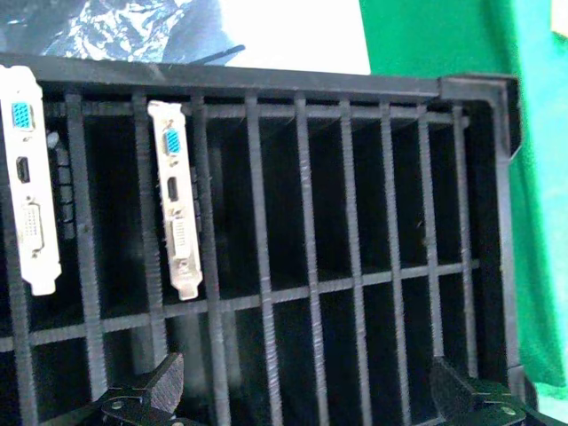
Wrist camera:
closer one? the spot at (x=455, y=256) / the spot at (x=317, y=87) Between the spot at (x=455, y=256) and the spot at (x=317, y=87), the one closer to the camera is the spot at (x=317, y=87).
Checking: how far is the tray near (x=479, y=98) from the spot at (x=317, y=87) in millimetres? Straight-line distance, the tray near (x=479, y=98) to the spot at (x=317, y=87): 150 mm.
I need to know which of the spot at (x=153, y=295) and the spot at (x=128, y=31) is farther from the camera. Out of the spot at (x=153, y=295) and the spot at (x=128, y=31), the one further from the camera is the spot at (x=128, y=31).
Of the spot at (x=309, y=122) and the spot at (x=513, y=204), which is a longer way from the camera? For the spot at (x=309, y=122) versus the spot at (x=513, y=204), the deeper object is the spot at (x=513, y=204).
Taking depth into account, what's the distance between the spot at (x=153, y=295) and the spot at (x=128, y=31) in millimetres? The real-world distance between the spot at (x=153, y=295) and the spot at (x=128, y=31) is approximately 221 mm.
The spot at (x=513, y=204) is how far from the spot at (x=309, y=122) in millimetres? The spot at (x=309, y=122) and the spot at (x=513, y=204) are 501 mm apart.
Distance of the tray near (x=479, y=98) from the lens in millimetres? The tray near (x=479, y=98) lies at roughly 294 mm from the camera.
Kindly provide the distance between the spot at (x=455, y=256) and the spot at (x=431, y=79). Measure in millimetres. Taking depth into account, the spot at (x=455, y=256) and the spot at (x=431, y=79) are 161 mm apart.
